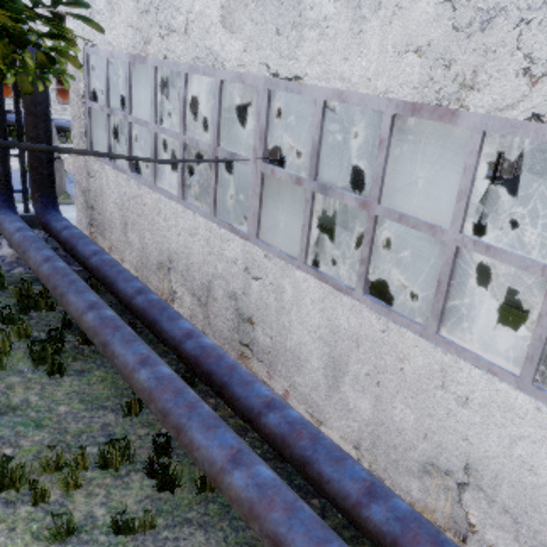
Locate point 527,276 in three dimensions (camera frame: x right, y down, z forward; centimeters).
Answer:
(391, 5, 783)

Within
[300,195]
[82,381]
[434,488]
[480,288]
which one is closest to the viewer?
[434,488]

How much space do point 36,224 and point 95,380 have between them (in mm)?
9007

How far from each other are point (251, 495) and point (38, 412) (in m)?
4.68

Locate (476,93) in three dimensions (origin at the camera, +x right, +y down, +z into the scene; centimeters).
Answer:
(203, -176, 535)

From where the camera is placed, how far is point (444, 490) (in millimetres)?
5983

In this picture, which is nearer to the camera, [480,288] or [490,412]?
[490,412]

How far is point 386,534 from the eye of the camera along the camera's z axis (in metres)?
5.15

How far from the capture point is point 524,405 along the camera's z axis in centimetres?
502

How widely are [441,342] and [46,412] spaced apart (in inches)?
246

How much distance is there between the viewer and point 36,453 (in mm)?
7940

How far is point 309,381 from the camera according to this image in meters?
8.16

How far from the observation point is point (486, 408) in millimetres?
5410

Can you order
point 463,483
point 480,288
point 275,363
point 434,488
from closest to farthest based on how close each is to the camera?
point 463,483, point 434,488, point 480,288, point 275,363

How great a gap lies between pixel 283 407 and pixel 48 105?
11.2 meters

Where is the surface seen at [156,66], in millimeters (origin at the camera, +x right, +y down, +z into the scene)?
(-2091, -3877, 11692)

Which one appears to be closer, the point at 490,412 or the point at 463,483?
the point at 490,412

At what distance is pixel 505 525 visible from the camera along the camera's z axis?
17.3 ft

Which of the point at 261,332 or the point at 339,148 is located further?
the point at 339,148

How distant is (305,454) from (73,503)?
2998 millimetres

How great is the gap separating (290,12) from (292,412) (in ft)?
17.4

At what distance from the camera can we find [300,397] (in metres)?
8.40

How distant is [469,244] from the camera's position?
5.54 meters
